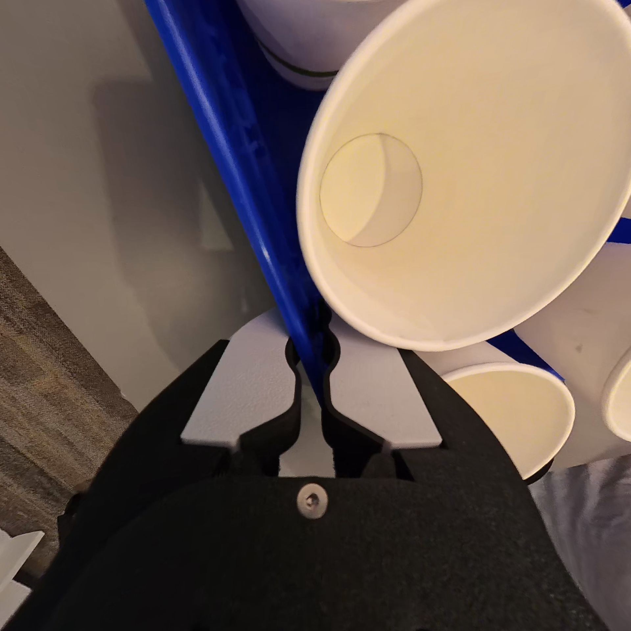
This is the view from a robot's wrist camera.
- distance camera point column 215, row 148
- 7.1 centimeters or so.
